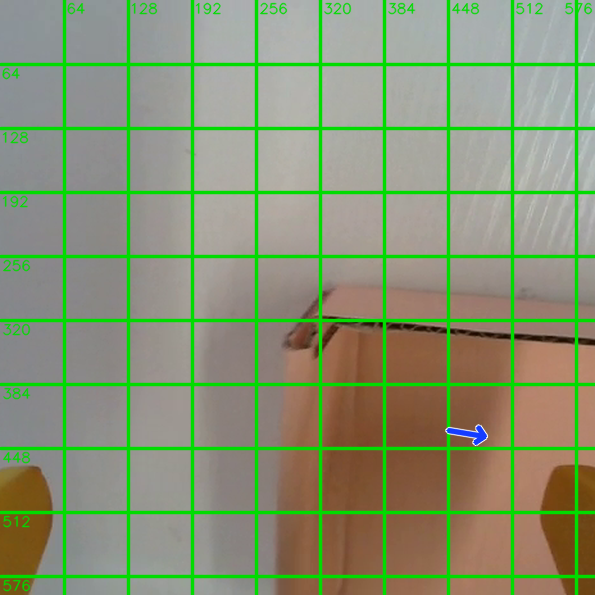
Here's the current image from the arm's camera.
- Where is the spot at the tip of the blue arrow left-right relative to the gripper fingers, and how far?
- 49 millimeters to the right
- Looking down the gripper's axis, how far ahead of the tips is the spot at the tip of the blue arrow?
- 34 millimeters
